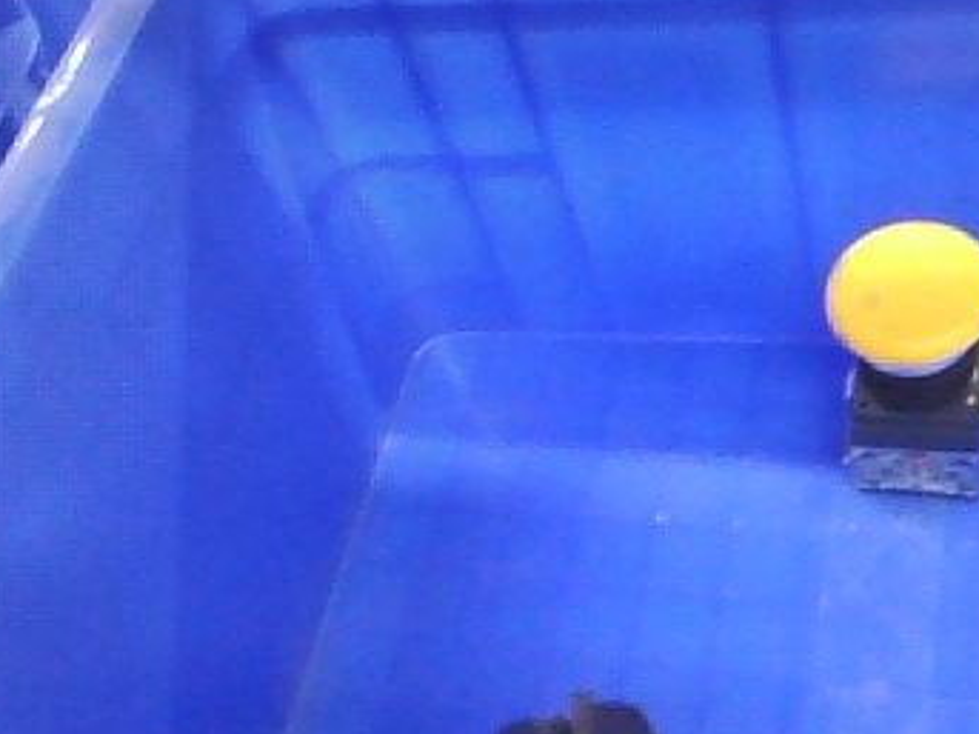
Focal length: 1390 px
open gripper how much for the yellow button (centimetres)?
=> 4 cm
What is the Euclidean distance between the blue box @ 358,398 and the yellow button @ 914,289 (centimetres)?
=> 17 cm
Tell me the distance from the viewpoint to the yellow button. (in centimetres)
=> 31 cm
